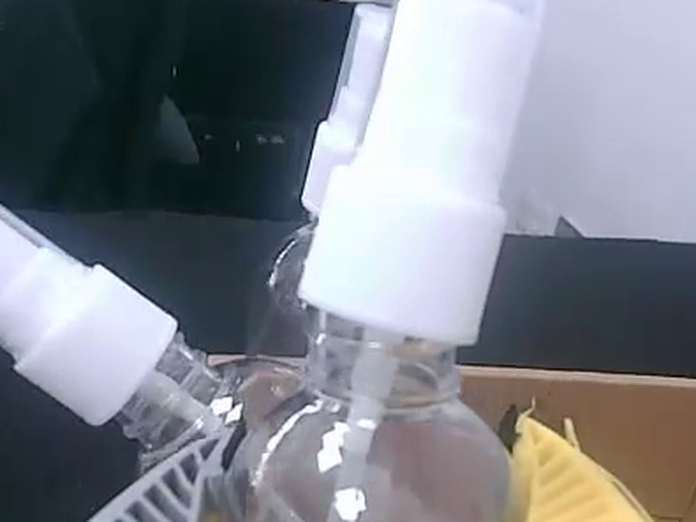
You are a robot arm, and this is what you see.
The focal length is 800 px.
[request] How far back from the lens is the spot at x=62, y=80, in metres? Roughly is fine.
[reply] The spot at x=62, y=80 sits about 0.56 metres away.
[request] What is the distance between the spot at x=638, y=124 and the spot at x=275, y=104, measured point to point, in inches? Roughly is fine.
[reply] approx 29 inches
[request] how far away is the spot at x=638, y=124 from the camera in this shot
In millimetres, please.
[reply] About 1217 millimetres from the camera.
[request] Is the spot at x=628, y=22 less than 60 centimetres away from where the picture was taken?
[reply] nope
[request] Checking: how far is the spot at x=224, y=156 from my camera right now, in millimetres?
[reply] It's 1670 millimetres away.
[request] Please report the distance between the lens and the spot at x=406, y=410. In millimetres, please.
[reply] I'd say 103 millimetres.
